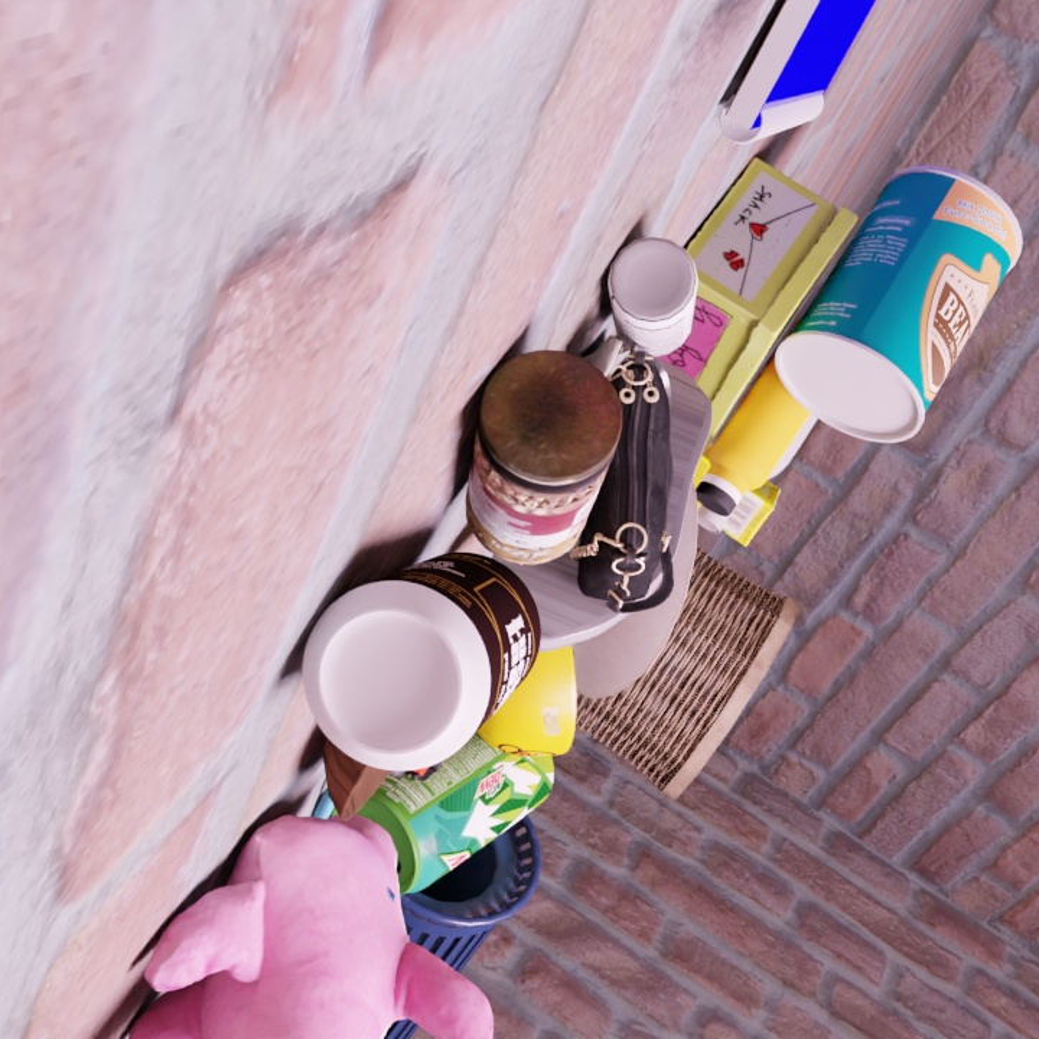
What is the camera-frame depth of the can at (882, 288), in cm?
83.6
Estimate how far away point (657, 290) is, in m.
0.633
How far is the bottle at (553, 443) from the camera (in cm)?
55.5
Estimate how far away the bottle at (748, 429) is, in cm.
88.2
